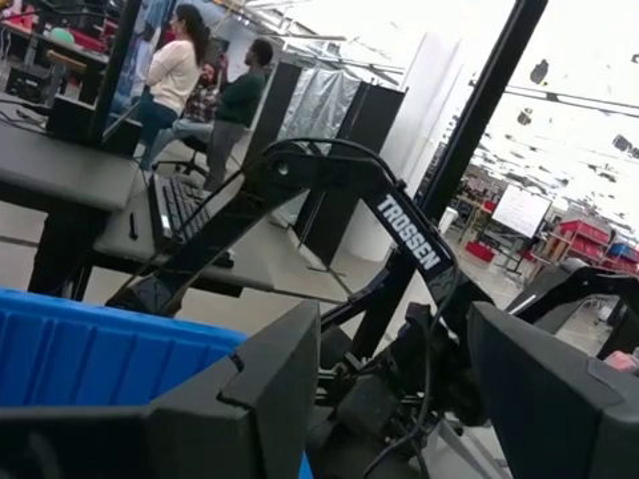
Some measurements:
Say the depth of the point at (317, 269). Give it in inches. It's about 149.2 inches away.
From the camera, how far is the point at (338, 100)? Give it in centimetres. Estimated at 365.8 centimetres.
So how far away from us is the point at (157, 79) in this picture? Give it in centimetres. Estimated at 312.0 centimetres.
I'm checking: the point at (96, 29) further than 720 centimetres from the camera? No
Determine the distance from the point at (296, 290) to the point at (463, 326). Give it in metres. 2.804 metres or so.
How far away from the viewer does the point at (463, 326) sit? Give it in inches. 17.8 inches, roughly.
